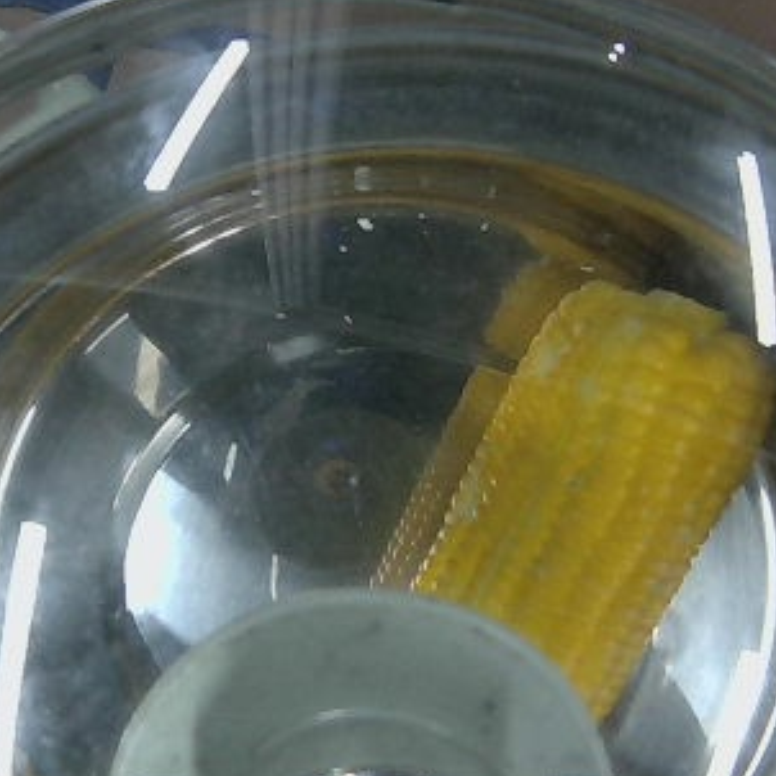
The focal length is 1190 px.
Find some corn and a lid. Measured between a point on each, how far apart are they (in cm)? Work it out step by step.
Corn: pixel (617, 445), depth: about 23.1 cm
Lid: pixel (122, 391), depth: about 27.5 cm
Difference across the image: about 10.2 cm
Depth difference = 27.5 - 23.1 = 4.4 cm
Total distance = sqrt(difference across the image^2 + depth difference^2) = sqrt(10.2^2 + 4.4^2) = 11.1 cm
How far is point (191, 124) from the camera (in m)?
0.215
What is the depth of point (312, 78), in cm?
21.1
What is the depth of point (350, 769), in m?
0.149
